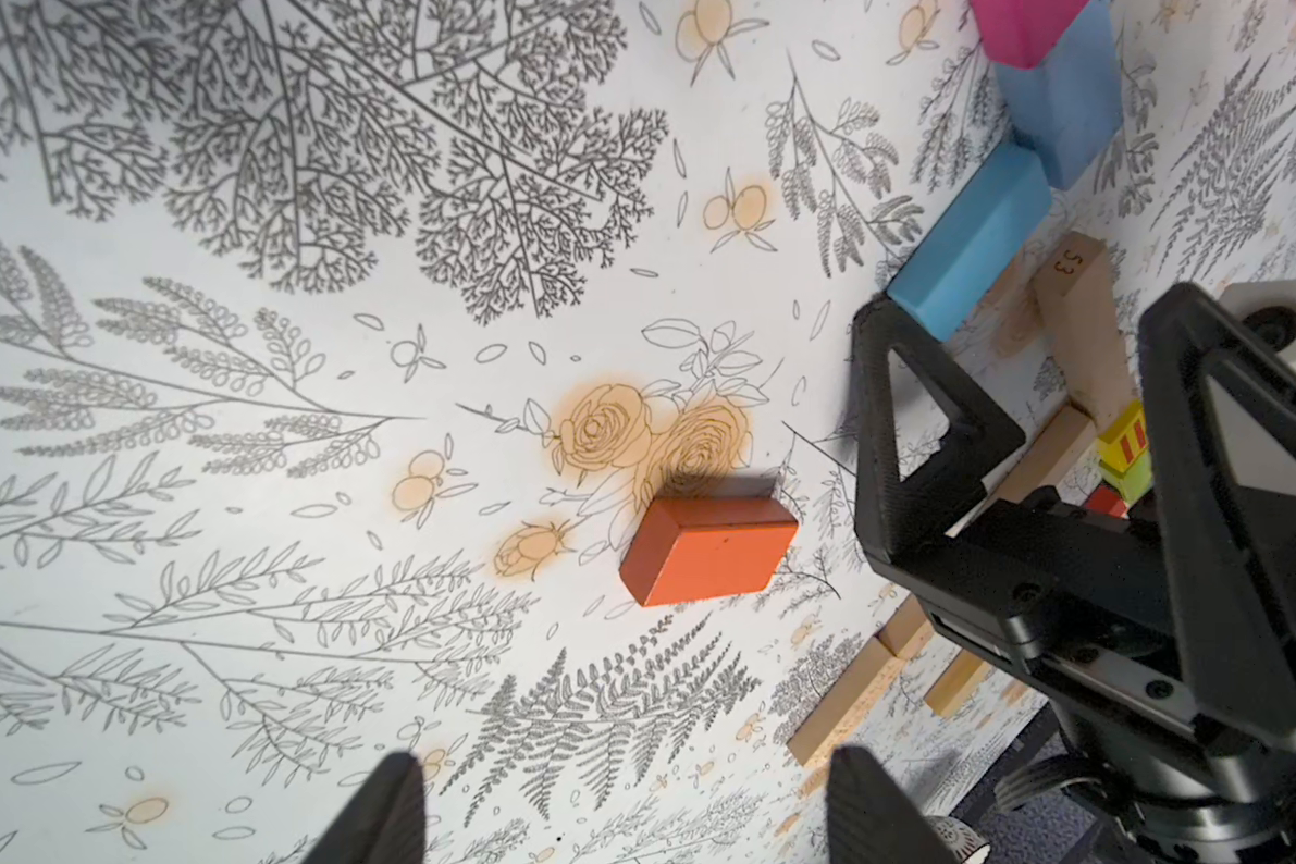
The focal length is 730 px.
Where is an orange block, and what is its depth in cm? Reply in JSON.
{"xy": [707, 547], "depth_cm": 22.9}
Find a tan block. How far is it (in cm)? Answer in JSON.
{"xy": [1074, 348], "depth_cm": 31.9}
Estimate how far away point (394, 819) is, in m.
0.082
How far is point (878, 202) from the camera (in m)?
0.217
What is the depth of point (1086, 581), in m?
0.212
